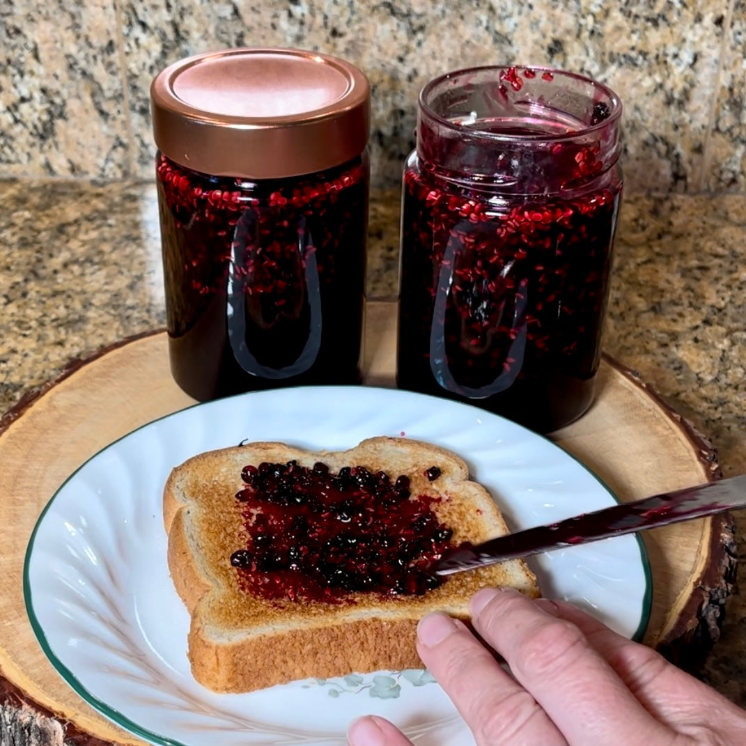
Guess how far the copper metal lid is from the lens. Reply in plain English.
The depth is 23.1 inches.

Estimate how far from the lens the jam smear on bread is. Reply in plain English.
Somewhere near 22.1 inches.

How do the toasted bread crust and the spot at (x=251, y=361) compare, which is closer to the camera? Reply in plain English.
The toasted bread crust is closest.

Has the spot at (x=138, y=498) got more than 10 inches of space between it and the camera? Yes or no?
yes

From this vantage point, how far off is the spot at (x=465, y=331)? Reply in plain English.
23.8 inches or so.

Does the spot at (x=623, y=331) lie beyond 40 inches of the camera? Yes or no?
no

